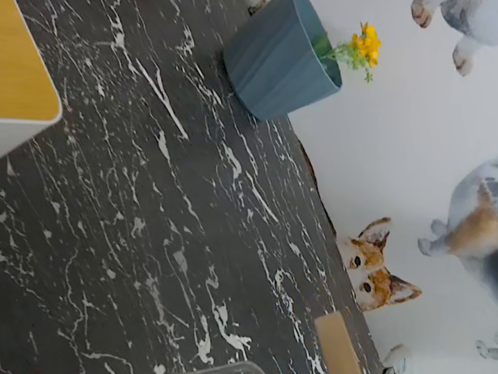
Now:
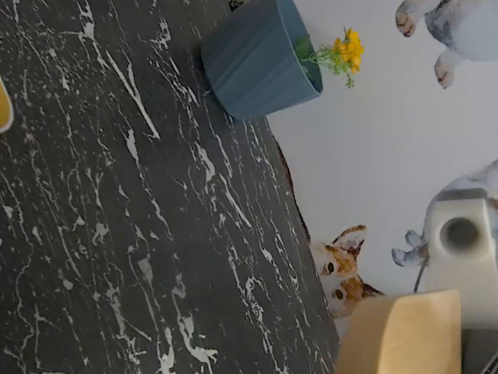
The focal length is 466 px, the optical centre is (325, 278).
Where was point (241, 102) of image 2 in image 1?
[263, 102]
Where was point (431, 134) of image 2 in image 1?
[452, 122]
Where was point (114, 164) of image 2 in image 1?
[147, 163]
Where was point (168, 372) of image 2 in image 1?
[205, 357]
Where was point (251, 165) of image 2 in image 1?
[276, 163]
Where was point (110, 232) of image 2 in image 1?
[146, 226]
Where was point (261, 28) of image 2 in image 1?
[279, 30]
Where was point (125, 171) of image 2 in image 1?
[158, 169]
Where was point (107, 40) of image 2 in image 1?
[136, 49]
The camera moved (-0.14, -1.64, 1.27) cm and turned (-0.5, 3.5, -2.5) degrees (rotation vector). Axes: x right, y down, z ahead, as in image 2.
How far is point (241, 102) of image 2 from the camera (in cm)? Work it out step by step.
Same point in image 1: (263, 102)
Lens distortion: small, but non-square pixels can throw off triangulation
Estimated depth ≈ 60.0 cm
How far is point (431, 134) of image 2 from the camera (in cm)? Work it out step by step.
Same point in image 1: (452, 122)
Lens distortion: small, but non-square pixels can throw off triangulation
Estimated depth ≈ 74.5 cm
